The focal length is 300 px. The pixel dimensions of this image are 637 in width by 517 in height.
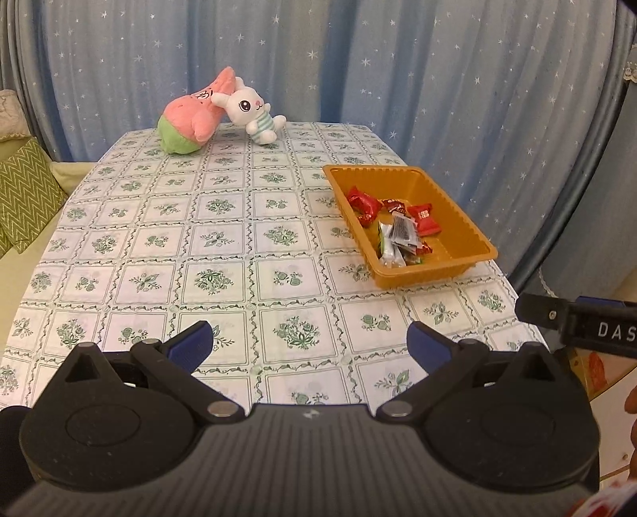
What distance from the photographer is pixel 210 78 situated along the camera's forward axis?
88.7 centimetres

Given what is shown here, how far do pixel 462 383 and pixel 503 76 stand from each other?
1108 mm

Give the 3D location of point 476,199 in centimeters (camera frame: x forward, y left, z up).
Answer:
(116.2, -73.3, 23.2)

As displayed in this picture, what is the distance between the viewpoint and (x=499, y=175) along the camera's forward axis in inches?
41.77

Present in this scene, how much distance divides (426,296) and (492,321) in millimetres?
111

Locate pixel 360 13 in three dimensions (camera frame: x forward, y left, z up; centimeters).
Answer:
(69.5, -15.3, 73.6)

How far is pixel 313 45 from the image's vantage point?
2.339 ft

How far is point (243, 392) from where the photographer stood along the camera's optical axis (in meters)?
0.280

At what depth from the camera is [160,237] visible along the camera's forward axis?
0.435 meters

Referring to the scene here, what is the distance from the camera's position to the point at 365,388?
0.295 metres

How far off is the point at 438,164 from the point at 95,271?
3.565ft

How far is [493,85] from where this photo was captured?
0.735 m

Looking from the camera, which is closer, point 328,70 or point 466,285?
point 466,285

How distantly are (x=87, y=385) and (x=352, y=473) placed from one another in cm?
6.8

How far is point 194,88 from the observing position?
3.014ft

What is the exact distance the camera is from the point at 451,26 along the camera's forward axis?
0.669 metres

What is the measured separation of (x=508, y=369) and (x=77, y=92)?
1503 mm

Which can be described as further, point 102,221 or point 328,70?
point 328,70

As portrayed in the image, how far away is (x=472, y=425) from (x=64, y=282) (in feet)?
1.645

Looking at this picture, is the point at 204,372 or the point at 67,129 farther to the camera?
the point at 67,129

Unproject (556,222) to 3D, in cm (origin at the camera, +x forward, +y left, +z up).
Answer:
(97.6, -108.1, 12.7)

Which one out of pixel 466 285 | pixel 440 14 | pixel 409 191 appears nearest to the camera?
pixel 466 285

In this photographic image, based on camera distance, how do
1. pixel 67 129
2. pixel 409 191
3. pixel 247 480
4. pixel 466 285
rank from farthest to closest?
pixel 67 129
pixel 409 191
pixel 466 285
pixel 247 480
